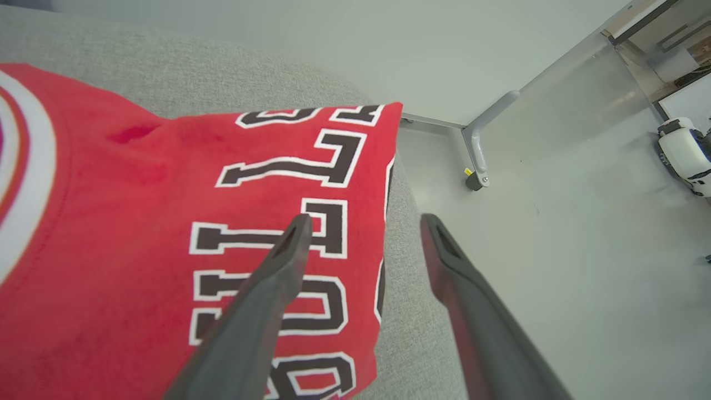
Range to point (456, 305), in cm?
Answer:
7.3
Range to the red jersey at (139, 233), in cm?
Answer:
10.2
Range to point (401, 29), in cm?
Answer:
49.2
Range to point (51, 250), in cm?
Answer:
8.9
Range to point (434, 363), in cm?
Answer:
19.3
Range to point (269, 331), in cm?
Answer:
6.9
